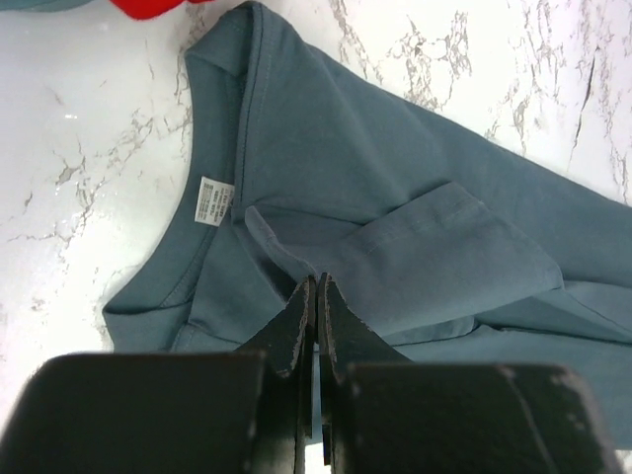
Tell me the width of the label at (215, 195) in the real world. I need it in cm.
Around 2 cm.

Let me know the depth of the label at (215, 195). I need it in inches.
Around 9 in.

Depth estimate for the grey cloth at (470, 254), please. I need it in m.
Around 0.26 m.

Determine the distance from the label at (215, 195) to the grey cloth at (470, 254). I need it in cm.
Around 17 cm.

